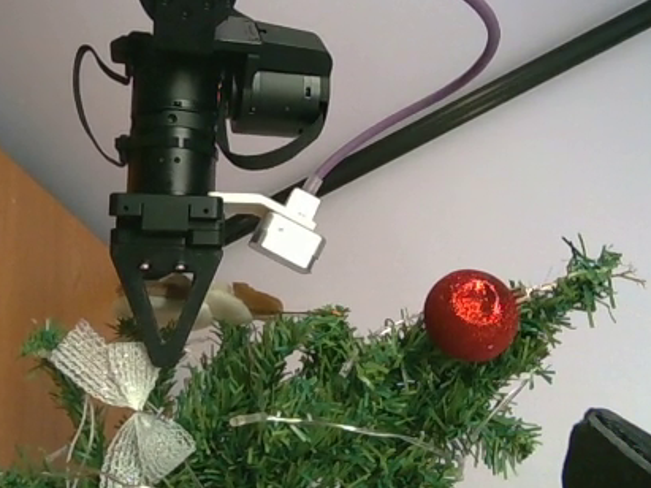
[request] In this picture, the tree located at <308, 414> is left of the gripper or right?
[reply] right
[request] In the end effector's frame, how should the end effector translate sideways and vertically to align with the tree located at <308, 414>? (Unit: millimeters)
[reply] You'd move 18 millimeters to the right and 174 millimeters down.
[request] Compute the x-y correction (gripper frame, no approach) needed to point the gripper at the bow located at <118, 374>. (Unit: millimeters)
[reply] The in-plane displacement from the gripper axis to the bow located at <118, 374> amounts to 97 millimeters to the left and 193 millimeters down.
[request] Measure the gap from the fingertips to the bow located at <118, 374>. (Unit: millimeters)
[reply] About 309 millimeters straight-line.
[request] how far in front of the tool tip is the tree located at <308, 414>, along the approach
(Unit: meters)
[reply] About 0.172 meters.
